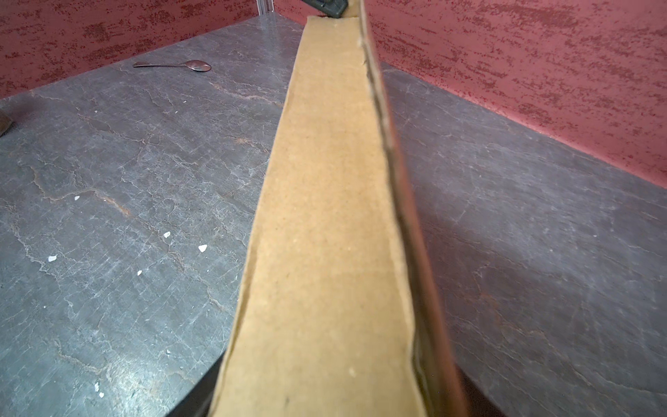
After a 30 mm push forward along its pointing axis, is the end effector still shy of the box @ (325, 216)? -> No
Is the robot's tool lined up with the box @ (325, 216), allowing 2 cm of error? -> No
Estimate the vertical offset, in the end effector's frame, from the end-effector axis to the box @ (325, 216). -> 44 mm up
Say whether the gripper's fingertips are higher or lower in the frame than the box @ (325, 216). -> Lower
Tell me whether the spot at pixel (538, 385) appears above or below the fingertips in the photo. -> Below
